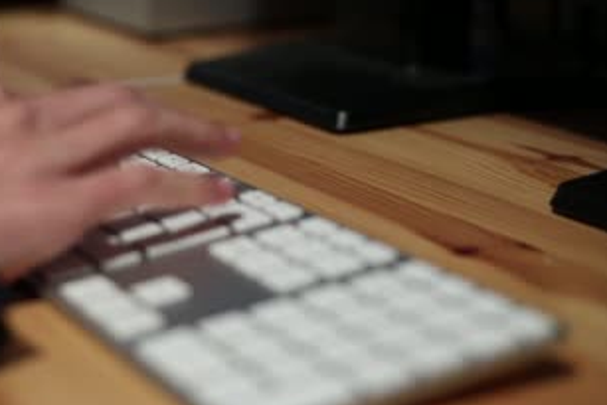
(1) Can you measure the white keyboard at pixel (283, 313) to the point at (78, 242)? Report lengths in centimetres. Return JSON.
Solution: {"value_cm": 9.9}
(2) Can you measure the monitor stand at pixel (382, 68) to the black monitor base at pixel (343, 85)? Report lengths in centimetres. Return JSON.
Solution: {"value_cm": 5.1}
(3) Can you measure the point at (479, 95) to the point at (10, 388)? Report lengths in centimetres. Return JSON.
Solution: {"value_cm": 42.0}
